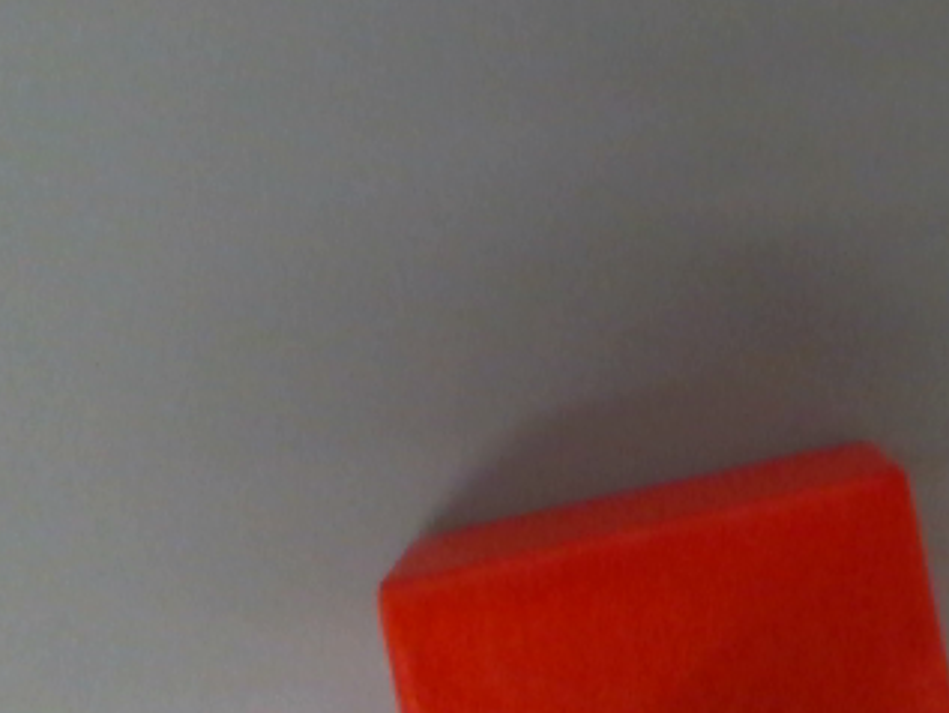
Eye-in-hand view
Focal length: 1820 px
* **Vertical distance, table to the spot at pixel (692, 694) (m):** 0.023
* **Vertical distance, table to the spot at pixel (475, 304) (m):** 0.000
